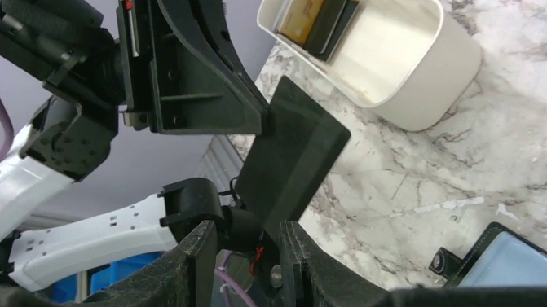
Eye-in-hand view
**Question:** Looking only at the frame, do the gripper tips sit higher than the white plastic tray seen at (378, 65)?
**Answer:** No.

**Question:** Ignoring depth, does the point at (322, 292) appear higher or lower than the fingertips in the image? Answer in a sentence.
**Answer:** The point at (322, 292) is lower in the image.

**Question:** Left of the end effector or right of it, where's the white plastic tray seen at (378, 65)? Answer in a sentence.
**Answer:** With the gripper as reference, the white plastic tray seen at (378, 65) sits to the right.

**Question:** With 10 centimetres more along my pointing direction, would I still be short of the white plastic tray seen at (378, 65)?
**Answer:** yes

